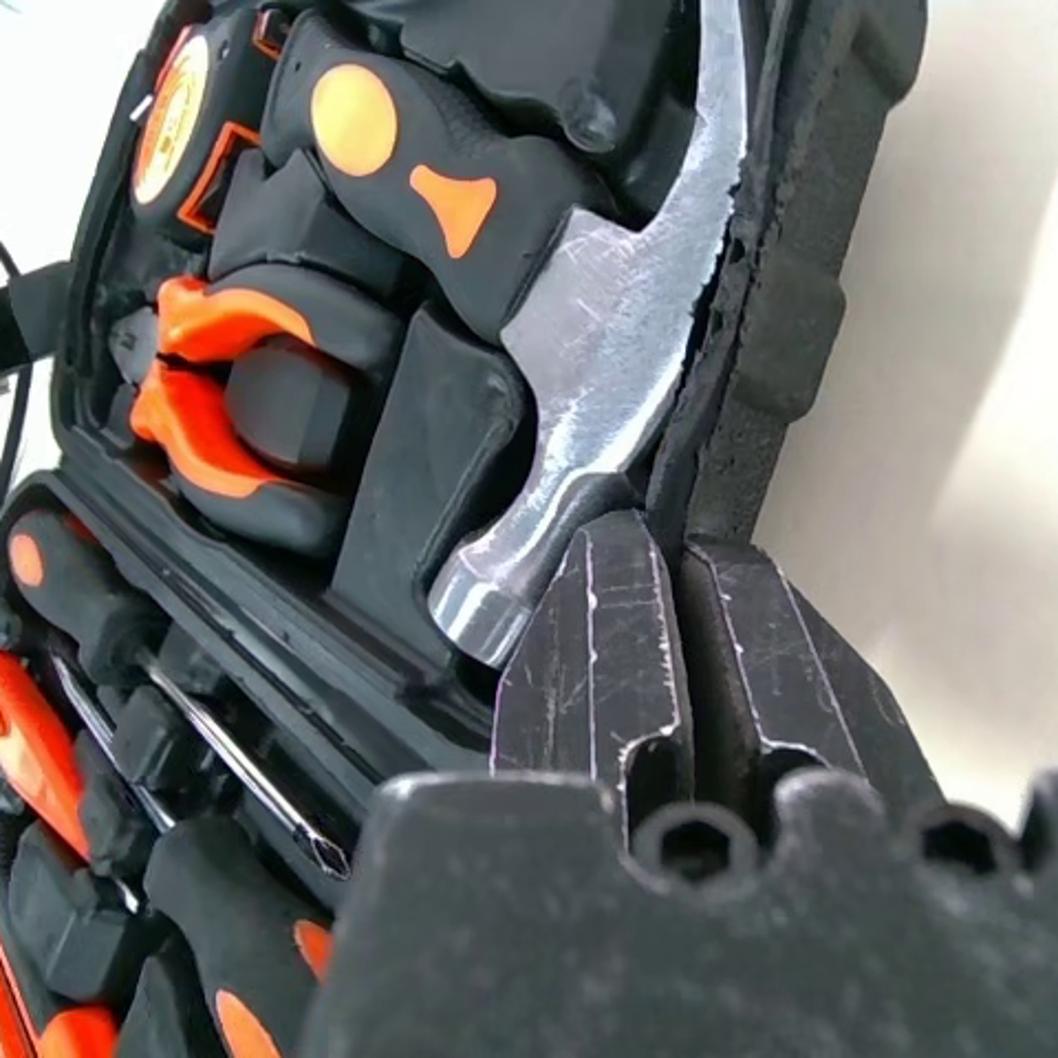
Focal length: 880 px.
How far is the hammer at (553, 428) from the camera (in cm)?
10.9
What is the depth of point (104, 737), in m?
0.196
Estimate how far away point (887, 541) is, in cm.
12.5
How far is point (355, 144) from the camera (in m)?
0.154
